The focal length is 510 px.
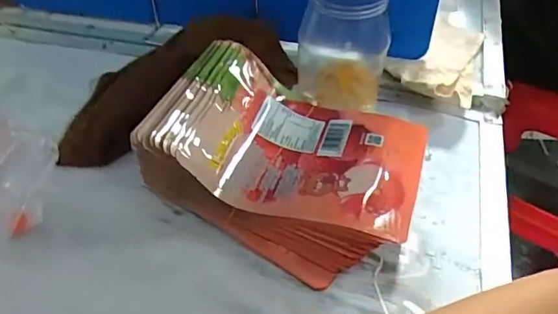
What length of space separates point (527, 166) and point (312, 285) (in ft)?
3.704

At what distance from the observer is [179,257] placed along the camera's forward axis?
17.77 inches

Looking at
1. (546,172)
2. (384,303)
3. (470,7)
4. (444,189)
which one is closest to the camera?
(384,303)

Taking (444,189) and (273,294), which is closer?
(273,294)

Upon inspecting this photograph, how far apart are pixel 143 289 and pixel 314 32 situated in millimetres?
336

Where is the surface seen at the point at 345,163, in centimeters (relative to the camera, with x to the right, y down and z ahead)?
(6.1, 0.6, 47.0)

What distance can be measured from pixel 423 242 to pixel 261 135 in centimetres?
18.4

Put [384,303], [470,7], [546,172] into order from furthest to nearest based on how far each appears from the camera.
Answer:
[546,172] → [470,7] → [384,303]

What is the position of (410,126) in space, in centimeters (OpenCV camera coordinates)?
(13.6, -3.2, 52.7)

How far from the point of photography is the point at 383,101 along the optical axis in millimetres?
600

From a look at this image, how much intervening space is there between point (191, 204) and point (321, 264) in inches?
5.09

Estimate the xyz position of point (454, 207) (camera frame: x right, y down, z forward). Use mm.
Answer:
(170, 49, 492)

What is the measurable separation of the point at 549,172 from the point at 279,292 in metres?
1.195

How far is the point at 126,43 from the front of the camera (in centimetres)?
68.5

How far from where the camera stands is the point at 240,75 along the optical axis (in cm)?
49.9

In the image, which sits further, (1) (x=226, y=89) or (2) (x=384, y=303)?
(1) (x=226, y=89)

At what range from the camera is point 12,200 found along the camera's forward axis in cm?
43.9

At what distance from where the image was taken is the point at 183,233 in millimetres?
469

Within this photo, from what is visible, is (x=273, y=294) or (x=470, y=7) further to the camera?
(x=470, y=7)

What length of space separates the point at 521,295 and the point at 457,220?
0.154m

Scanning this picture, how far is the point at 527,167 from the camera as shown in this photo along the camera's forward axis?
1353 mm

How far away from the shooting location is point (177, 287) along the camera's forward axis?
0.434 meters

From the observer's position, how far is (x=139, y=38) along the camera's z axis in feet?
2.257
